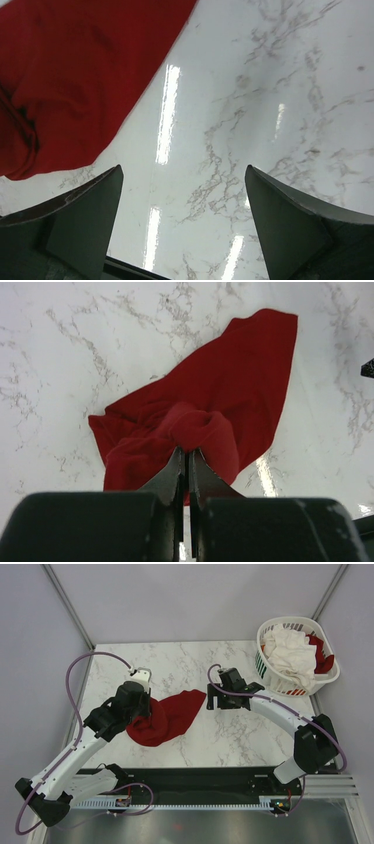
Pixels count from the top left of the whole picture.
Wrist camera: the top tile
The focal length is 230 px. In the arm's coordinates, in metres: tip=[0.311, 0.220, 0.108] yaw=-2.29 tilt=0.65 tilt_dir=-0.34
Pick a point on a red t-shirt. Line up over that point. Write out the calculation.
Red t-shirt: at (76, 76)
Spot straight below the gripper: (209, 135)
Gap right in the picture ≈ -0.145 m
Gap up in the picture ≈ 0.062 m
Picture right, in the arm's axes = (cos(yaw), sin(yaw)) = (cos(-2.29), sin(-2.29)) = (-0.659, -0.752)
Picture up, in the arm's axes = (-sin(yaw), cos(yaw)) = (0.752, -0.659)
Move = gap right · picture right + gap up · picture up = -0.145 · (-0.659, -0.752) + 0.062 · (0.752, -0.659) = (0.142, 0.068) m
Goal = tip + move = (0.311, 0.220) + (0.142, 0.068) = (0.453, 0.288) m
Distance to move = √(0.142² + 0.068²) = 0.157 m
Lined up already (within 0.02 m)? 0.157 ≥ 0.02, so no
